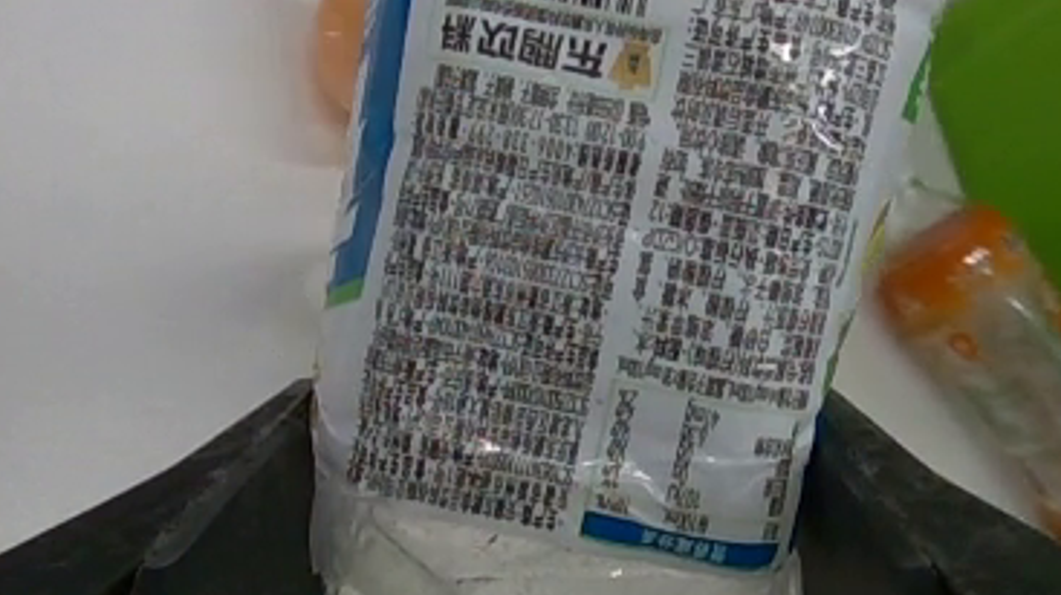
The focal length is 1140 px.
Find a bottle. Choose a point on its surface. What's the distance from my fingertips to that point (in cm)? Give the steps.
Where the fingertips would meet: pixel (570, 403), depth: about 14.9 cm
Bottle: pixel (637, 206), depth: about 11.0 cm
Ahead = object depth - fingertip depth = 11.0 - 14.9 = -3.9 cm
Right of the fingertips: about 0.8 cm
Down from the fingertips: about -2.3 cm
Straight-line distance = sqrt(ahead^2 + right^2 + down^2) = sqrt((-3.9)^2 + 0.8^2 + (-2.3)^2) = 4.6 cm
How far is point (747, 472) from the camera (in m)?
0.113
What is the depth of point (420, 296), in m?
0.113
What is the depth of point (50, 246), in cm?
31.9
